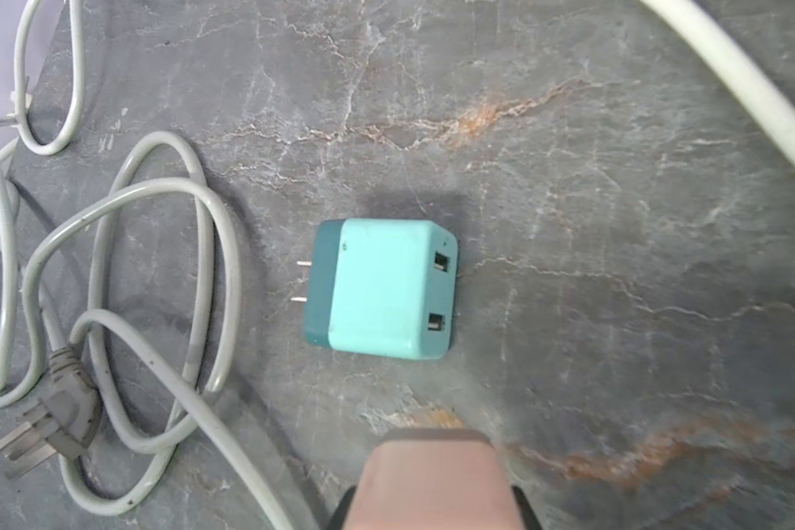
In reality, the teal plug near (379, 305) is 5 centimetres wide.
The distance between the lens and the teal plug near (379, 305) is 13 centimetres.
